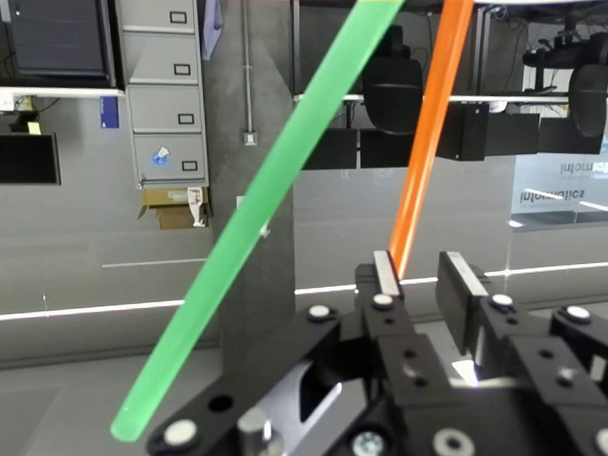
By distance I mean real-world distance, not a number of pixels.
[request] What's the distance between the spot at (361, 227) and the spot at (51, 218)?
[reply] Estimated: 2.4 m.
[request] The spot at (361, 227) vs the spot at (101, 44), which is nearer the lens?
[reply] The spot at (101, 44) is closer.
[request] What's the distance from my viewpoint to the spot at (51, 218)?
[reply] It's about 3.3 m away.
[request] What's the depth to the spot at (140, 101)?
[reply] 2.8 m, roughly.
[request] What is the depth value of the spot at (522, 150)?
[reply] Looks like 3.5 m.
[request] how far the spot at (101, 44) from the spot at (84, 232)
[reply] 1.5 m
